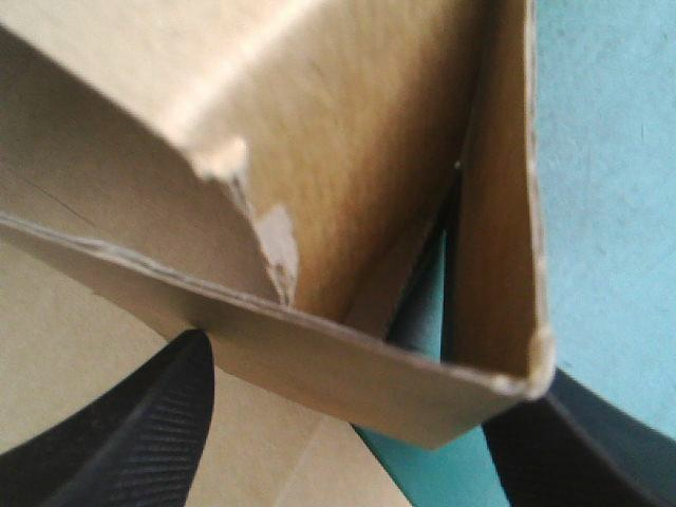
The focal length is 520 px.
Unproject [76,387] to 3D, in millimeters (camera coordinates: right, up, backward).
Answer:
(-131, -80, -266)

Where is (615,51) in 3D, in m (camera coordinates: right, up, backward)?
(0.148, 0.094, -0.279)

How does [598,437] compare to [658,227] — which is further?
[658,227]

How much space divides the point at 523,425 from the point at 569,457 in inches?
0.71

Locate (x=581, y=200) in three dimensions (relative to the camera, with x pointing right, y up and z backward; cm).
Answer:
(12.1, 1.4, -26.0)

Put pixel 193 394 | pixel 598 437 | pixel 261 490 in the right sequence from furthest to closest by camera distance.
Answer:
pixel 261 490 > pixel 193 394 > pixel 598 437

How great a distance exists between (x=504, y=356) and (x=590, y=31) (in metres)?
0.249

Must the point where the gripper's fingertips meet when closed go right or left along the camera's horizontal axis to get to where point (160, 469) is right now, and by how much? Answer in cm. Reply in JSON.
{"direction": "left", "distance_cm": 3.2}

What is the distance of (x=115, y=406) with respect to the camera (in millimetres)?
86

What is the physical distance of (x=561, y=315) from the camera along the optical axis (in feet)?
0.808

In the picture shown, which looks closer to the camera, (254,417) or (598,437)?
(598,437)

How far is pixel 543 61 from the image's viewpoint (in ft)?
0.930

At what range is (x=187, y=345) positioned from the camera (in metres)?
0.108

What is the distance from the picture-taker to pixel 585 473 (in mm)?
74

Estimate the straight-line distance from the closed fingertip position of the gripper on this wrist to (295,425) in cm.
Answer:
13.8

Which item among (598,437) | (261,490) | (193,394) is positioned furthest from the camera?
(261,490)

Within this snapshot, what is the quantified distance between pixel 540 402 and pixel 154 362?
71 mm

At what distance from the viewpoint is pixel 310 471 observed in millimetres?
239

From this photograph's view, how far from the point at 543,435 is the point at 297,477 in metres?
0.177

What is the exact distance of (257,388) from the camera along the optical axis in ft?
0.827

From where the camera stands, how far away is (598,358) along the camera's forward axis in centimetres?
23.9

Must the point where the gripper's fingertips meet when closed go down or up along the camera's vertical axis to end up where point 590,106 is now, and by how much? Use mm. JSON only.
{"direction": "up", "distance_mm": 96}

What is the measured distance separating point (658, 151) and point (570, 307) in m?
0.092

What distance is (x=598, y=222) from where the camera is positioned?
256 mm

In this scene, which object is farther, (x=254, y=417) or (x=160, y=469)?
(x=254, y=417)

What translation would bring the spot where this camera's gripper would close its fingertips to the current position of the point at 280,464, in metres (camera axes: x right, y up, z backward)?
(-0.027, -0.076, -0.118)

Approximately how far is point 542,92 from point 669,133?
6.4 centimetres
